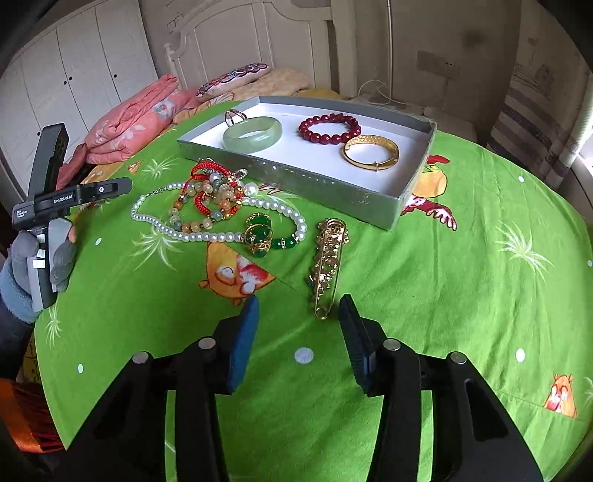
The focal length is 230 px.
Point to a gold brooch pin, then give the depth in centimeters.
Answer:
(326, 267), 14.5 centimeters

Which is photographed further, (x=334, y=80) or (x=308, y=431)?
(x=334, y=80)

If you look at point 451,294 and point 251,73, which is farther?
point 251,73

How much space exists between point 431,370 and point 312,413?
0.212 feet

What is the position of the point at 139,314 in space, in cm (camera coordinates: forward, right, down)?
(14.0, -12.3, 5.3)

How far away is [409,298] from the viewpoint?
0.124 meters

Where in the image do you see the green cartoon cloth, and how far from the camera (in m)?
(463, 259), 0.133 m

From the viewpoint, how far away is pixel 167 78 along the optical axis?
0.858 m

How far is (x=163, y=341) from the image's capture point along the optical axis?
125 millimetres

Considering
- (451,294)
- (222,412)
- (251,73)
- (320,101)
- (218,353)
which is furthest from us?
(251,73)

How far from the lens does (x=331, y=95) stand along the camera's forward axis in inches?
31.62

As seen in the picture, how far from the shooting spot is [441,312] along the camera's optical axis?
114mm

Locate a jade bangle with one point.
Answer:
[252, 134]

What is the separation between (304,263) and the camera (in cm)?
15.1

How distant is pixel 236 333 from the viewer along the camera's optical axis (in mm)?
85

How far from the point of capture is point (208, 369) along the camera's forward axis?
66mm

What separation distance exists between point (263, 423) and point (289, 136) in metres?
0.287

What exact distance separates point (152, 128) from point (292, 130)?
1.001m

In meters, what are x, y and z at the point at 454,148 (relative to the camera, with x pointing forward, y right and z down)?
(0.221, 0.199, -0.124)

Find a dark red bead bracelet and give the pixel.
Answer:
(329,128)

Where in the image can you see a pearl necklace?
(207, 236)

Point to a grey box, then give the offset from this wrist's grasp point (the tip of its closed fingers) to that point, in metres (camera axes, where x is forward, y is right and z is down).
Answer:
(296, 177), offset (0.044, -0.003, -0.090)

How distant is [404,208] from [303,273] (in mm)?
97
